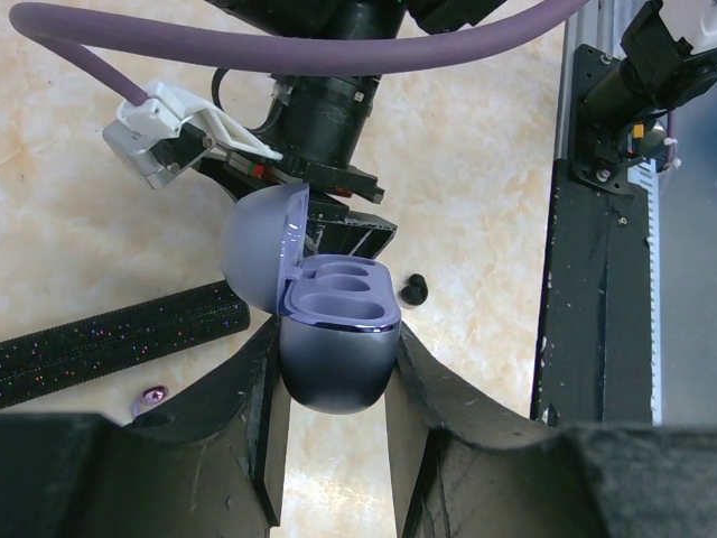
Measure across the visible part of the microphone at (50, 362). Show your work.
Actual size ≈ 3.7 cm
Opposite edges: (43, 331), (58, 391)
Apparent size = √((58 - 43)² + (391 - 331)²) = 62 px
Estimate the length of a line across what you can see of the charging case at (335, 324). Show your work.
Actual size ≈ 5.9 cm
Opposite edges: (260, 191), (377, 399)
Apparent size = √((377 - 260)² + (399 - 191)²) = 239 px
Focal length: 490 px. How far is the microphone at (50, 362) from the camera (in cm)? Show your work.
Distance from the camera = focal length × actual size / apparent size = 490 × 3.7 / 62 = 29.2 cm
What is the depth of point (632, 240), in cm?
49.9
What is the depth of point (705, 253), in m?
0.525
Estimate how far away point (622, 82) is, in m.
0.488
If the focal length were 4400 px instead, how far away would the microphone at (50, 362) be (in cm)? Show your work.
Distance from the camera = focal length × actual size / apparent size = 4400 × 3.7 / 62 = 262.6 cm
